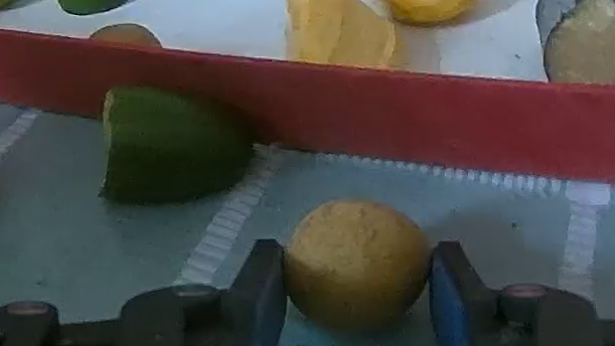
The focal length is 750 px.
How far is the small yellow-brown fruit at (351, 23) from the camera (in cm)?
24.5
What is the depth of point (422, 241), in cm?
14.2
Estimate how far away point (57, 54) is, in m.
0.220
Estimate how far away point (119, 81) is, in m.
0.220
